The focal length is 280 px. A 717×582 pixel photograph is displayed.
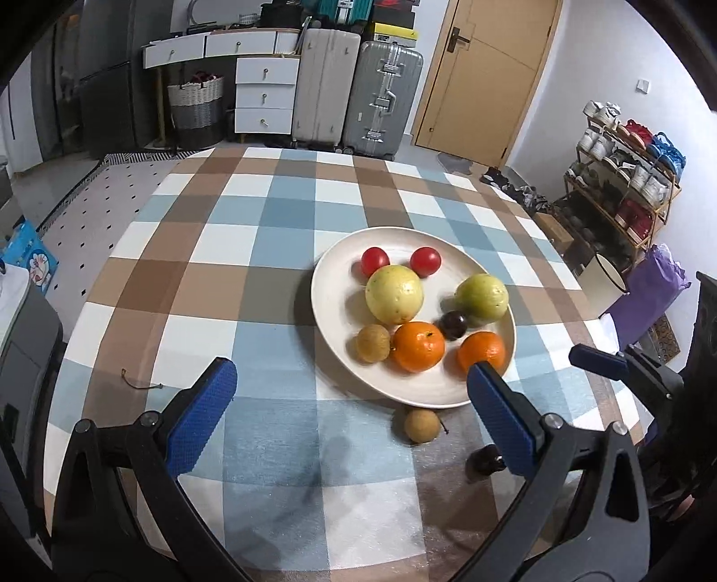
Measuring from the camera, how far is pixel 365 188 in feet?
1.347

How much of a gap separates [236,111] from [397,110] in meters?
1.016

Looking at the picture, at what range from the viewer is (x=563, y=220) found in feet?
4.353

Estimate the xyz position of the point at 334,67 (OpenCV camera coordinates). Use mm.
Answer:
(-95, -1226, 1237)

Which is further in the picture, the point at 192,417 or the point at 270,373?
the point at 270,373

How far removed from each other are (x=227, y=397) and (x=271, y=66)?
175.4 centimetres

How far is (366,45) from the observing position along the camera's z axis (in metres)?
1.144

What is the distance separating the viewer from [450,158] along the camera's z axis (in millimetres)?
2246

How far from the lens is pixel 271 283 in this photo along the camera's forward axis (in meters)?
0.251

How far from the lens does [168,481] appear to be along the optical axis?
0.041 meters

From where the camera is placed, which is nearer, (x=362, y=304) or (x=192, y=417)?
(x=192, y=417)

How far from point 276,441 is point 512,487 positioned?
0.193 m

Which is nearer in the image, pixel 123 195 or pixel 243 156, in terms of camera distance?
pixel 243 156

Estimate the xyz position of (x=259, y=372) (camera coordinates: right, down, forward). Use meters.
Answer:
(-0.068, 0.069, 0.191)

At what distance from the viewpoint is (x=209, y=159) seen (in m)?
0.403

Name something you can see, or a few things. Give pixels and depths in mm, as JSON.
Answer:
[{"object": "checked desk", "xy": [251, 268], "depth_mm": 258}]

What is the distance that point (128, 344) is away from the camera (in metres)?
0.173

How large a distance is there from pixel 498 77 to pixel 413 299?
269.0 cm
